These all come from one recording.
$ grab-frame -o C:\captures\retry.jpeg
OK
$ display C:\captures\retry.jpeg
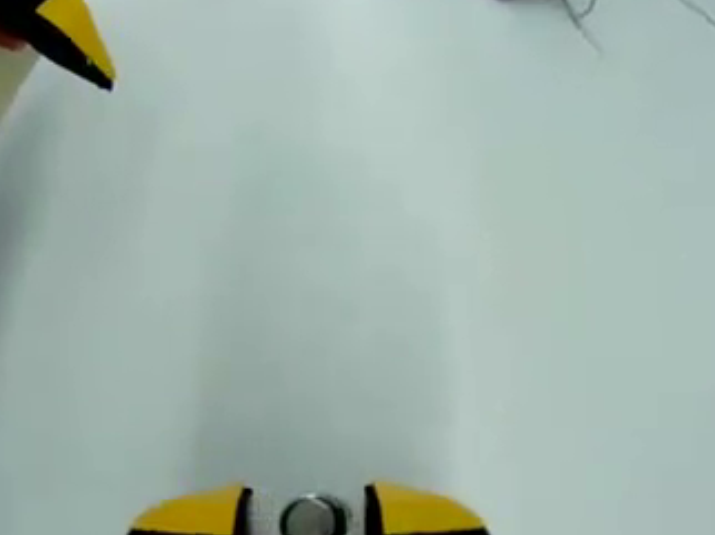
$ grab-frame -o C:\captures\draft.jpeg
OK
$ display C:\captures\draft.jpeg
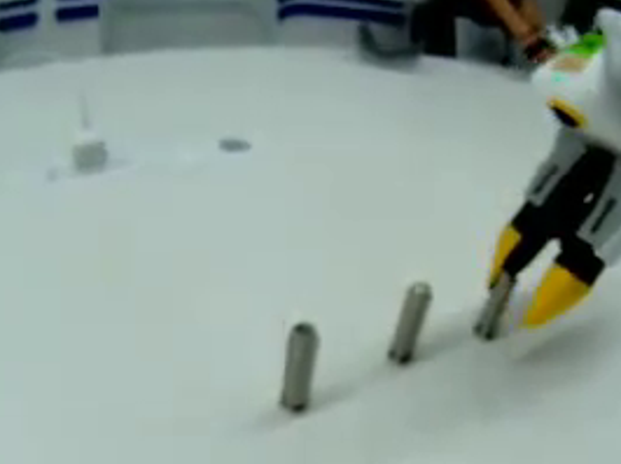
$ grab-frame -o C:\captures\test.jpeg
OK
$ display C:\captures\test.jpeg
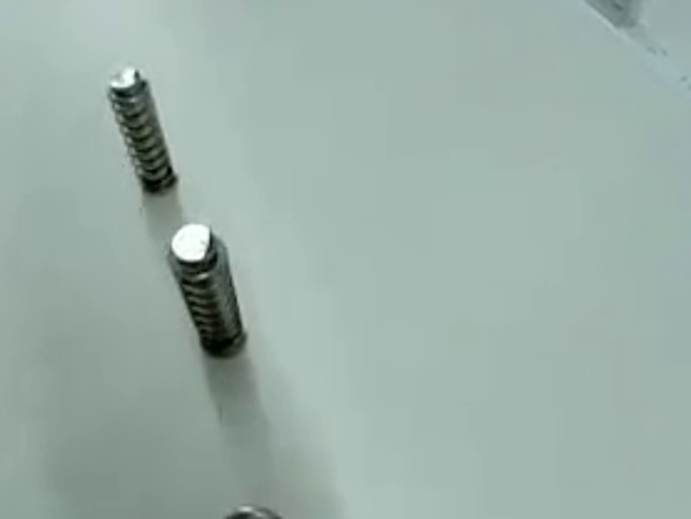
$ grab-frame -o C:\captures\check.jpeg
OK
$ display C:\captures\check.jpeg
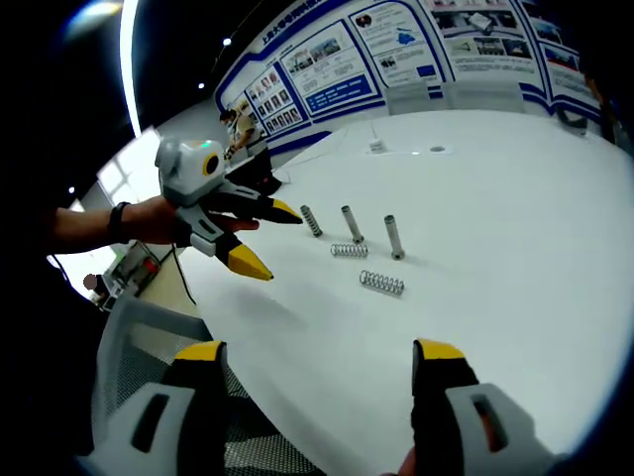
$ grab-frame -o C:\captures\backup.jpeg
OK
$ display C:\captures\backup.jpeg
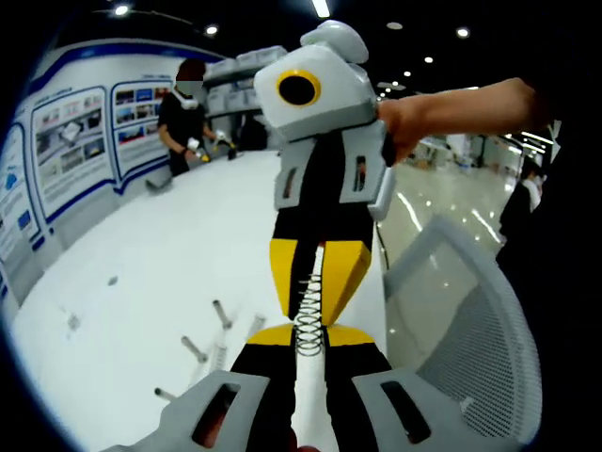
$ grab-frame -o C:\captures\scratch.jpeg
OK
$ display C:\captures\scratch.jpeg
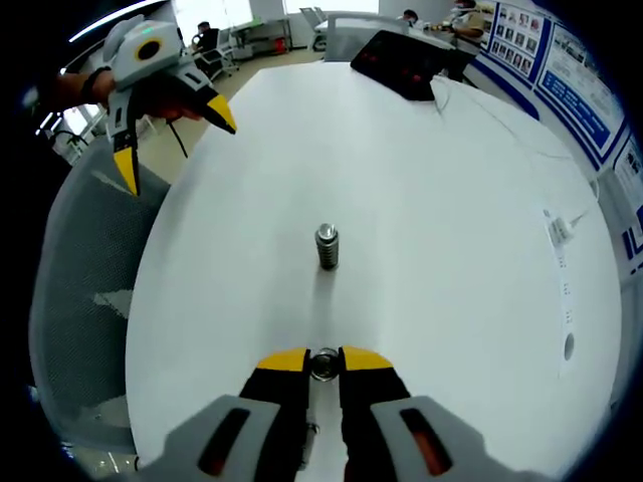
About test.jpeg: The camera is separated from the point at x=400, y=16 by 29.7 cm.
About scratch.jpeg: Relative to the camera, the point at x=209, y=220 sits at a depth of 21.0 cm.
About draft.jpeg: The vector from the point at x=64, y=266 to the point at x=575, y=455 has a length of 37.5 cm.
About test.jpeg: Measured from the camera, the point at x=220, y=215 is 20.6 cm away.
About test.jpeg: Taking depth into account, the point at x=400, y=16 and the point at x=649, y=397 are 24.5 cm apart.
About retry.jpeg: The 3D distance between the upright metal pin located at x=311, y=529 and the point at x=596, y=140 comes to 23.1 cm.
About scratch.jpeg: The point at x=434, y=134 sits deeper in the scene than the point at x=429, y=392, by 12.4 cm.
